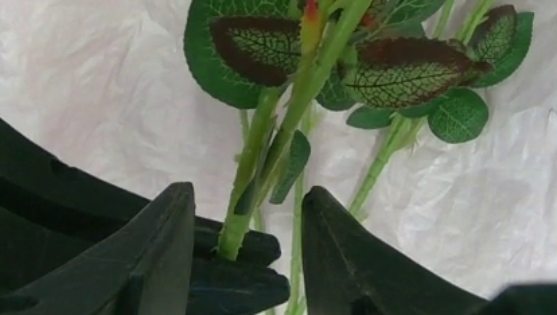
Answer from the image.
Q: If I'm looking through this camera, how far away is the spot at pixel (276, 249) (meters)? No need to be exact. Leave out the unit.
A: 0.20
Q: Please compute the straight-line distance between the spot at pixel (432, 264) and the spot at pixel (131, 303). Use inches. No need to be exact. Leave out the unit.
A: 11
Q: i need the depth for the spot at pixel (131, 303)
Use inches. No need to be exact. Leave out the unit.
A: 3
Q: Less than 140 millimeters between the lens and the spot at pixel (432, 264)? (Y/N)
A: N
